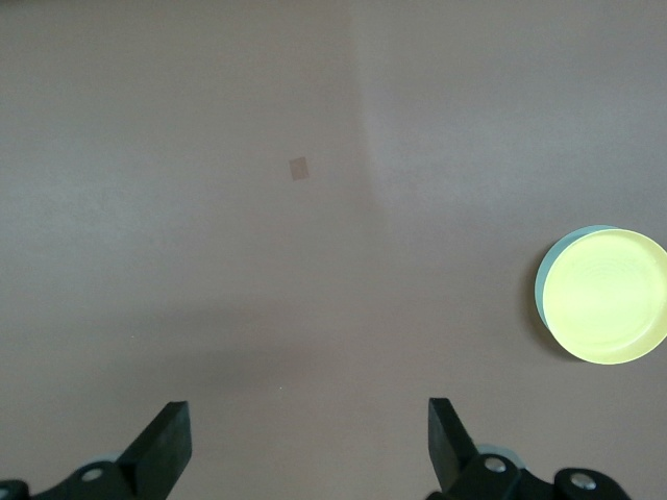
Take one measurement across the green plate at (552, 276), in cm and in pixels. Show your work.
Physical span: about 19.4 cm
Opposite edges: (600, 226), (600, 364)
Span in pixels = 364 - 226 = 138 px
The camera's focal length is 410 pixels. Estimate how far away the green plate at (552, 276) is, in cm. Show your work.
Depth = focal length * physical span / span in pixels = 410 * 19.4 / 138 = 57.6 cm
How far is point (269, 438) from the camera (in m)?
0.593
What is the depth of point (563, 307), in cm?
57.0
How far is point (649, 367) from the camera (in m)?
0.580
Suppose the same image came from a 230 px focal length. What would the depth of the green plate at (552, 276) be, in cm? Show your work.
Depth = focal length * physical span / span in pixels = 230 * 19.4 / 138 = 32.3 cm
